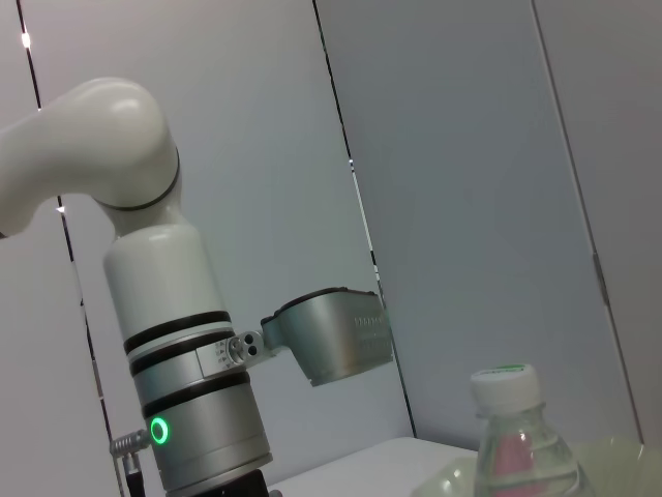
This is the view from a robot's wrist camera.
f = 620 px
Give me the range from the camera to the spot at (295, 418).
A. 426 mm
B. 863 mm
C. 1746 mm

B.

I'd like to know which is nearer the camera: the spot at (299, 410) or the spot at (625, 346).
A. the spot at (299, 410)
B. the spot at (625, 346)

B.

What's the camera's distance to the spot at (588, 449)?
A. 1177 mm
B. 259 mm
C. 553 mm

C.

Is the spot at (273, 247) farther from the camera than the spot at (0, 152), or is it the other way around?
A. the spot at (273, 247)
B. the spot at (0, 152)

A.

what is distance between the spot at (295, 418) and the spot at (273, 247)
A. 408 mm
B. 139 mm
C. 238 mm

C.

Please tell me the depth of the spot at (471, 452) as seen from the camera.
A. 204 mm
B. 779 mm
C. 399 mm

B.

